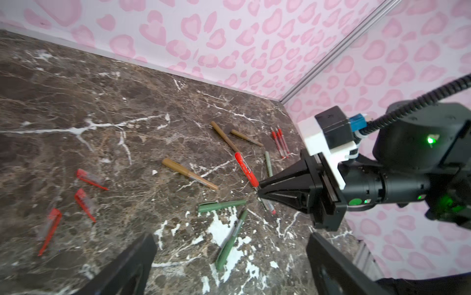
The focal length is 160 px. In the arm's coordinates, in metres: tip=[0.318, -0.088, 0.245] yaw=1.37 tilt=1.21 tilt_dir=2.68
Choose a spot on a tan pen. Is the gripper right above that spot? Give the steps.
Tan pen: pixel (167, 162)
Spot straight below the gripper: (138, 270)
Gap right in the image ≈ 0.001 m
Gap up in the image ≈ 0.173 m
Image right, in the arm's axes = (cos(yaw), sin(yaw)) = (cos(1.37), sin(1.37)) = (0.199, 0.980)
Image up, in the arm's axes = (-sin(yaw), cos(yaw)) = (-0.980, 0.199)
Move = gap right × image right + gap up × image up = 0.001 × (0.199, 0.980) + 0.173 × (-0.980, 0.199) = (-0.169, 0.035) m
New position = tip + move = (0.318, -0.088) + (-0.169, 0.035) = (0.149, -0.053) m
Length of the move = √((-0.169)² + 0.035²) = 0.173 m
Lined up (within 0.02 m)? 0.173 ≥ 0.02, so no
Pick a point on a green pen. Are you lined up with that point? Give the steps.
Green pen: pixel (226, 249)
Spot straight below the gripper: (138, 270)
Gap right in the image ≈ 0.152 m
Gap up in the image ≈ 0.035 m
Image right, in the arm's axes = (cos(yaw), sin(yaw)) = (cos(1.37), sin(1.37)) = (0.199, 0.980)
Image up, in the arm's axes = (-sin(yaw), cos(yaw)) = (-0.980, 0.199)
Move = gap right × image right + gap up × image up = 0.152 × (0.199, 0.980) + 0.035 × (-0.980, 0.199) = (-0.004, 0.156) m
New position = tip + move = (0.318, -0.088) + (-0.004, 0.156) = (0.314, 0.068) m
Length of the move = √((-0.004)² + 0.156²) = 0.156 m
Lined up (within 0.02 m)? 0.156 ≥ 0.02, so no
